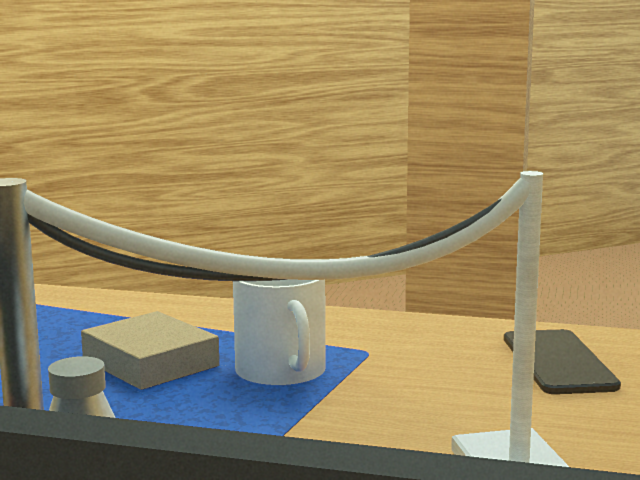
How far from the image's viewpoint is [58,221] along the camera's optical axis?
0.638 m

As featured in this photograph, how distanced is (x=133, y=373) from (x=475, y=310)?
172.9 cm

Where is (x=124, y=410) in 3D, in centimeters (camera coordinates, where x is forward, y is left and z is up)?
(87.5, 16.2, -14.2)

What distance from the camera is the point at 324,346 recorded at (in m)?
0.953

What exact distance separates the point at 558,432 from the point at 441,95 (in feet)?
5.581

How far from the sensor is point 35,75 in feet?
10.667

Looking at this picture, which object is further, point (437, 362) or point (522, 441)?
point (437, 362)

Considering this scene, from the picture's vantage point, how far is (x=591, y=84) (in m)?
4.102

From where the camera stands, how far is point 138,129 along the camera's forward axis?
342.0 cm

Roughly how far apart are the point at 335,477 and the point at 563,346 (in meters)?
0.699

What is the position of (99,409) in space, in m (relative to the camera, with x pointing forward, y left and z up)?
(0.574, 0.120, -0.092)

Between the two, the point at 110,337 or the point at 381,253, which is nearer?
the point at 381,253

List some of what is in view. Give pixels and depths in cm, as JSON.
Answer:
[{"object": "phone", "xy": [567, 364], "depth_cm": 95.1}]

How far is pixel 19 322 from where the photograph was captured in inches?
25.29

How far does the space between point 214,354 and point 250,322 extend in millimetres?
65

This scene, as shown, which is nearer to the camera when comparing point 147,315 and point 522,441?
point 522,441

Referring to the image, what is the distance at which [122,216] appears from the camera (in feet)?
11.364

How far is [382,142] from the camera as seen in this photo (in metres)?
3.790
